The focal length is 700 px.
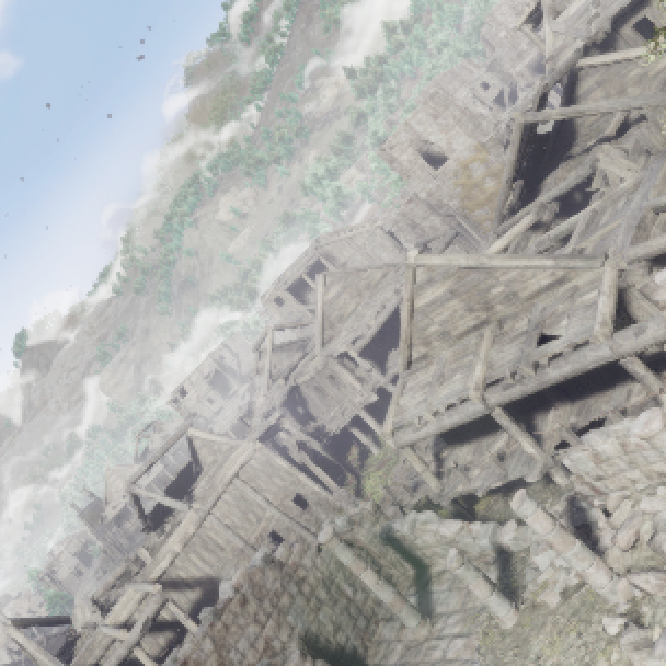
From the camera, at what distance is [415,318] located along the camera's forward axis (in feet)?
79.4

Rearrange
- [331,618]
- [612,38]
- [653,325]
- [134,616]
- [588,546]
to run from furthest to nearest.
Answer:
[612,38] → [134,616] → [331,618] → [653,325] → [588,546]

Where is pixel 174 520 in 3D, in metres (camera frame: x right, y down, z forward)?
(-8.73, 10.15, 37.23)

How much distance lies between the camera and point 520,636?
17910 millimetres

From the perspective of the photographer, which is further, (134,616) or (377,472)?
(377,472)

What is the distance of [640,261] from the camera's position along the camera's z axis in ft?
63.1

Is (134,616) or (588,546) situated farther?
(134,616)

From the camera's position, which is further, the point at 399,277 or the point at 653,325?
the point at 399,277

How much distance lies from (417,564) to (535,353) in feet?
28.0

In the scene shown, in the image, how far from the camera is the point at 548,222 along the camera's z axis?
2926 cm

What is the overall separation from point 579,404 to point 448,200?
115ft

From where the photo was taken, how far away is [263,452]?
121 ft

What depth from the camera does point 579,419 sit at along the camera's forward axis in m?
21.8

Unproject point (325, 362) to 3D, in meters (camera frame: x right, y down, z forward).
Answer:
(-0.74, 1.66, 41.12)

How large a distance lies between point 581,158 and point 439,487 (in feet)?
48.0

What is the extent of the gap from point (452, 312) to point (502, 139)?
34409 millimetres

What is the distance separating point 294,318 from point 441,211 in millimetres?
17164

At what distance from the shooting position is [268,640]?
2104 cm

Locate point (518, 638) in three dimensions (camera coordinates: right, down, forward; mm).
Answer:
(4125, 7176, 17917)

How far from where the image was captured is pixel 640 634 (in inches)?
567

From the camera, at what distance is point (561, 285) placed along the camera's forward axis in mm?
20658

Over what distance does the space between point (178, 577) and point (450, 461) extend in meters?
14.6

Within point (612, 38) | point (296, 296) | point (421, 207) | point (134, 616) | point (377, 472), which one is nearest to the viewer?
point (134, 616)
